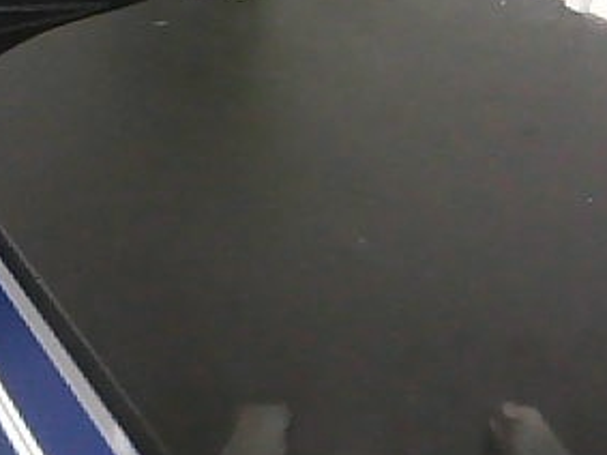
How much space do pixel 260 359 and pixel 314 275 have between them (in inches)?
3.59

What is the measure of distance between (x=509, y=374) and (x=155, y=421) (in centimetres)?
19.7

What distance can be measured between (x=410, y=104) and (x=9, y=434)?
43.0 cm

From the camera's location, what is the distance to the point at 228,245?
2.211ft

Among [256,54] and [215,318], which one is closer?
[215,318]

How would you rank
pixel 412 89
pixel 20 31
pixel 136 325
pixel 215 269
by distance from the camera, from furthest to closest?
pixel 412 89, pixel 215 269, pixel 136 325, pixel 20 31

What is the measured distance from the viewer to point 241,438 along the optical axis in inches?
4.15

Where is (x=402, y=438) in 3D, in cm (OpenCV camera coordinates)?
(5.1, 10.8, 53.0)

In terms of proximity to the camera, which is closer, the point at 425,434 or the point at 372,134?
the point at 425,434

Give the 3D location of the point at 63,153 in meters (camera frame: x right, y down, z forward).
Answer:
(-0.169, -0.053, 0.761)

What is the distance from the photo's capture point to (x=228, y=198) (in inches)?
28.60

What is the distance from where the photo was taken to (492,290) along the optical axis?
65.5cm

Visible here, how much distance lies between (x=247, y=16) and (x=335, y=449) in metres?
0.61

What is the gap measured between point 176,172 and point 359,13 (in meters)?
0.40

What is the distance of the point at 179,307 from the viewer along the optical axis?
0.61 m

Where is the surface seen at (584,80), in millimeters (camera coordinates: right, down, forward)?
(270, -141, 985)

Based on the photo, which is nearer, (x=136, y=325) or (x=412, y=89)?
(x=136, y=325)

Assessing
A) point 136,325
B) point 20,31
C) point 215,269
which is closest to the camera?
point 20,31

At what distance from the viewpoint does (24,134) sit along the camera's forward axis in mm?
781

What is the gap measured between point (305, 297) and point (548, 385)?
0.15 meters

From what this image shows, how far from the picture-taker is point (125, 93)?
2.811ft

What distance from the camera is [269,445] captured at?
0.344 feet

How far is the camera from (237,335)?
1.946ft
